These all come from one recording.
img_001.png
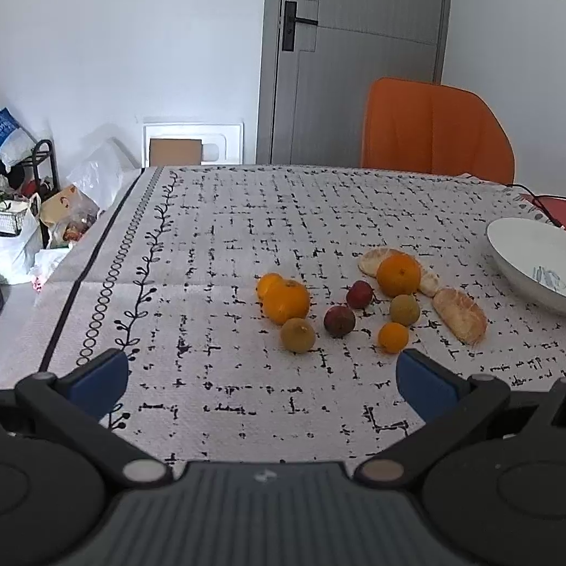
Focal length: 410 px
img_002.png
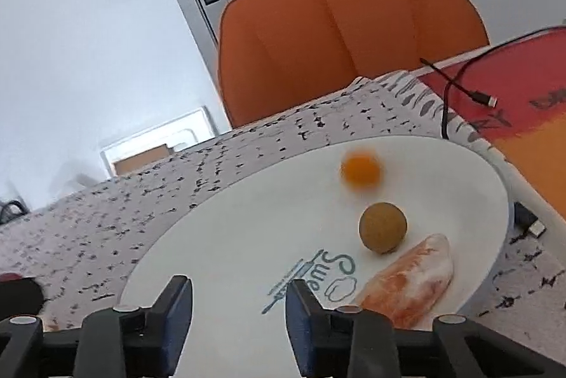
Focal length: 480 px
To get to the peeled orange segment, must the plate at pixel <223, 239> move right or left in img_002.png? right
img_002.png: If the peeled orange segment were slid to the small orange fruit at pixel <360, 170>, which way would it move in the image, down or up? up
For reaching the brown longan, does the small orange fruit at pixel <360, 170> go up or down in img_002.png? down
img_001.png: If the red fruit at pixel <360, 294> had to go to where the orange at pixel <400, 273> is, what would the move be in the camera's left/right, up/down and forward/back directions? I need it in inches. 1.6 in right, 0.7 in up and 0.3 in forward
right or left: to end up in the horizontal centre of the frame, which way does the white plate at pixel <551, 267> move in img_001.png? left
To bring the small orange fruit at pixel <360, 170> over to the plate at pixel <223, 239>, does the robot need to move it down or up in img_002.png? down
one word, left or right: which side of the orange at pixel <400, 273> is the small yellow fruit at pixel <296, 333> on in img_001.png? left
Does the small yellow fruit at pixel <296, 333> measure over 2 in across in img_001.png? no
